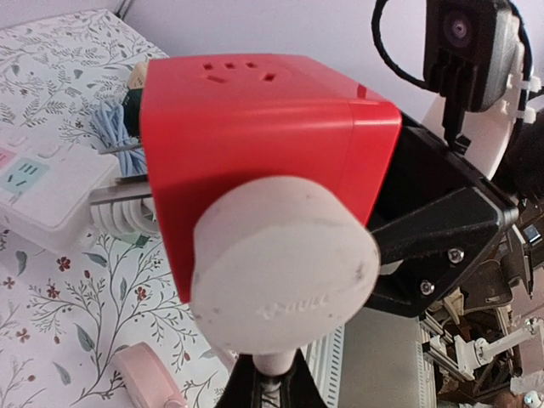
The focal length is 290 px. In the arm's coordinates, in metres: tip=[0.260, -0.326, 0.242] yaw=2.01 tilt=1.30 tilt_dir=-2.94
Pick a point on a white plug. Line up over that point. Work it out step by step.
White plug: pixel (287, 265)
Going straight down, the gripper lands at: (114, 380)
Gap right in the image ≈ -0.038 m, ignoring height (the point only appears right of the landing spot because of the viewpoint)
Gap up in the image ≈ -0.003 m
Image right, in the arm's axes = (cos(yaw), sin(yaw)) = (cos(2.01), sin(2.01)) = (-0.425, 0.905)
Image up, in the arm's axes = (-sin(yaw), cos(yaw)) = (-0.905, -0.425)
Move = gap right × image right + gap up × image up = -0.038 × (-0.425, 0.905) + (-0.003) × (-0.905, -0.425) = (0.019, -0.033) m
Goal = tip + move = (0.260, -0.326) + (0.019, -0.033) = (0.279, -0.359) m
Distance to move = √(0.019² + (-0.033)²) = 0.038 m
Lined up to begin with (within 0.02 m)? 0.038 ≥ 0.02, so no
